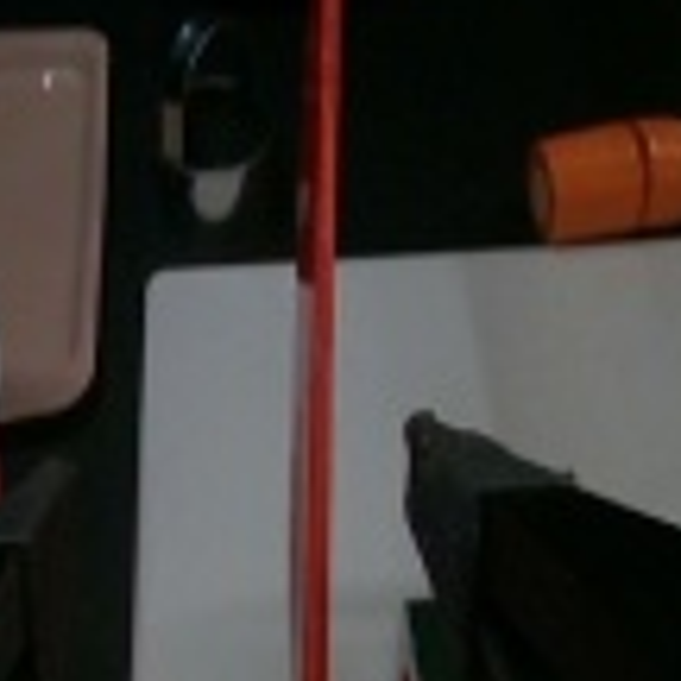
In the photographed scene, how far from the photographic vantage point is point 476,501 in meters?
0.122

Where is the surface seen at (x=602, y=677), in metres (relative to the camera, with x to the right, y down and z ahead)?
(0.024, 0.024, 0.095)

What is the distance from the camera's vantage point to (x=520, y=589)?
11.2cm

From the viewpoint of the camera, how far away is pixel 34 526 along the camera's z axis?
0.116 m

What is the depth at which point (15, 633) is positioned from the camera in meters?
0.110

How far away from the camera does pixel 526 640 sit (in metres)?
0.119

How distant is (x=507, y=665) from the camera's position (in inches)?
4.85

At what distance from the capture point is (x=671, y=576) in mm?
97

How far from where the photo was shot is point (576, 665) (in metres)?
0.100

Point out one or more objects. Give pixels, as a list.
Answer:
- orange toy [633,167]
